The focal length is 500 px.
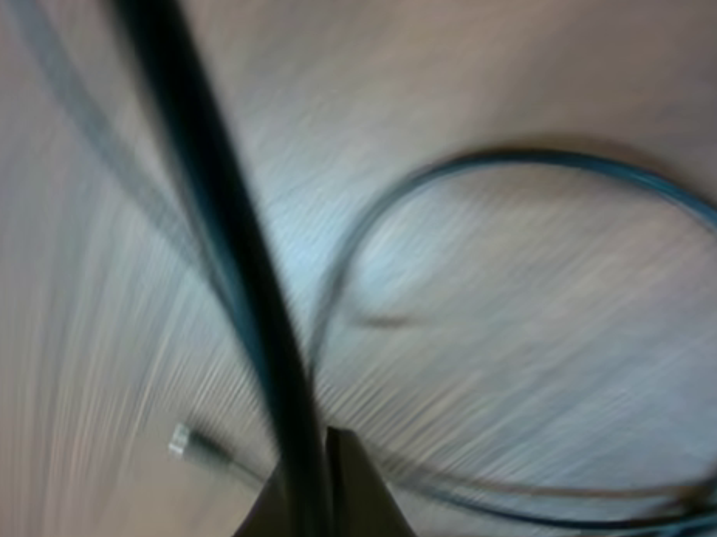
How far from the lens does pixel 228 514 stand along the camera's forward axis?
0.822ft

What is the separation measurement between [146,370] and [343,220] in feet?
0.415

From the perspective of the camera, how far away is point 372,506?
6.4cm

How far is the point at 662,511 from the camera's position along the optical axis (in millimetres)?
163

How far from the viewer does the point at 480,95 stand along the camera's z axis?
0.401 ft

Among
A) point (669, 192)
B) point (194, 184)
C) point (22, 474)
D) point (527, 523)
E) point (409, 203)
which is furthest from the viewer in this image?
point (22, 474)

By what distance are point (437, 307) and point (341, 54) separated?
77mm

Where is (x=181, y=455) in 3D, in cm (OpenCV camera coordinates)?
(-8.6, 9.1, 24.0)

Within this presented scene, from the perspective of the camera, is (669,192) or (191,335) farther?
(191,335)

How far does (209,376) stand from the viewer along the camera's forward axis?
0.204m

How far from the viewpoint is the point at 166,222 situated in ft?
0.566

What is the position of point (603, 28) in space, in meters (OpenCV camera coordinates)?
(0.052, -0.051, 0.109)

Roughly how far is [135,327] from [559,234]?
16.6 cm

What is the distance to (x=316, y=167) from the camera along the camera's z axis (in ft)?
0.476

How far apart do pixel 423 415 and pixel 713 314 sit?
0.294 feet

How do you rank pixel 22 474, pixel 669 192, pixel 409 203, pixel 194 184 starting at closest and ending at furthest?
1. pixel 669 192
2. pixel 409 203
3. pixel 194 184
4. pixel 22 474

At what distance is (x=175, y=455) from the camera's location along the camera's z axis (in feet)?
0.793

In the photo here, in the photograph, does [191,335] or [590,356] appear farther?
[191,335]

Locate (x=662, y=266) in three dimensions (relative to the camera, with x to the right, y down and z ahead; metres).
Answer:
(0.075, 0.000, 0.128)

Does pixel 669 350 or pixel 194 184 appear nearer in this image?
pixel 669 350

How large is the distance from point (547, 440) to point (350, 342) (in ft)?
0.230

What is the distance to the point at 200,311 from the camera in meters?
0.188

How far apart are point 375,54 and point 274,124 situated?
35 mm
